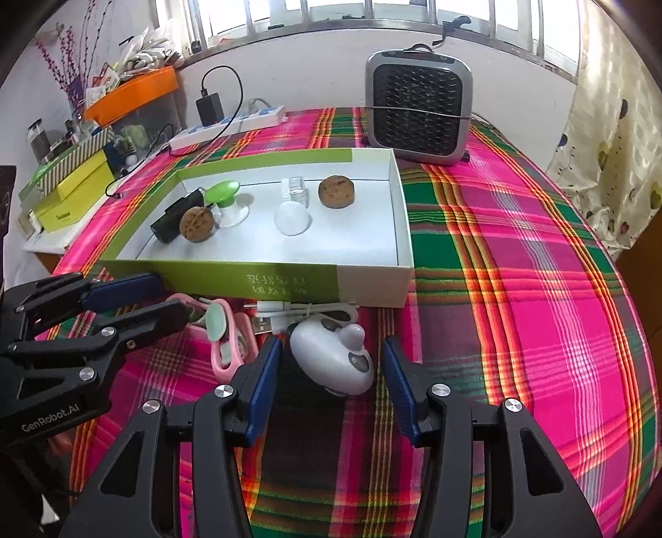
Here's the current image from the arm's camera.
* **point (134, 133) camera depth (mm):** 404
* **sensor-to-point (447, 177) distance (mm):** 235
* **camera proximity point (387, 461) vs point (347, 93):** point (387, 461)
* **point (457, 83) camera distance (mm):** 170
